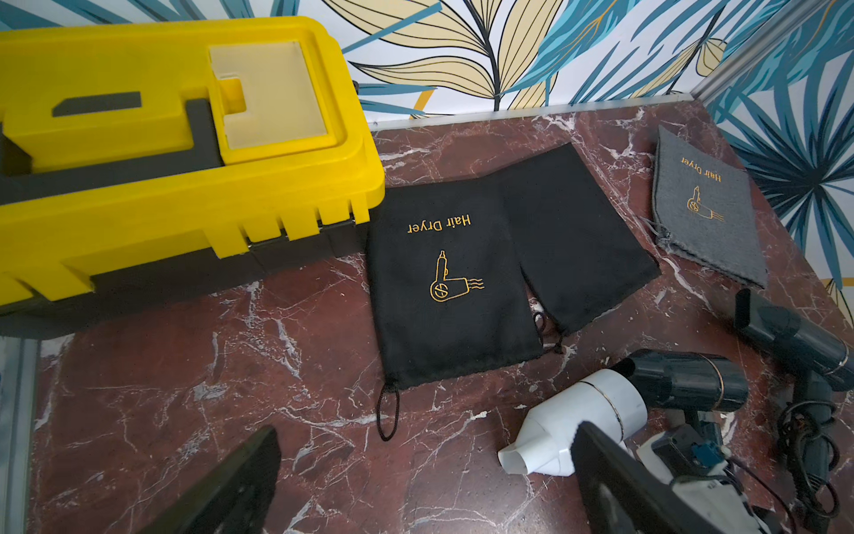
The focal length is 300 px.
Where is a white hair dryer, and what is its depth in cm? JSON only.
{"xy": [596, 411], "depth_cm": 30.2}
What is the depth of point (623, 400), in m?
0.310
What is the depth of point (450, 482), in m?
0.325
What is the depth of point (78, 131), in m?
0.193
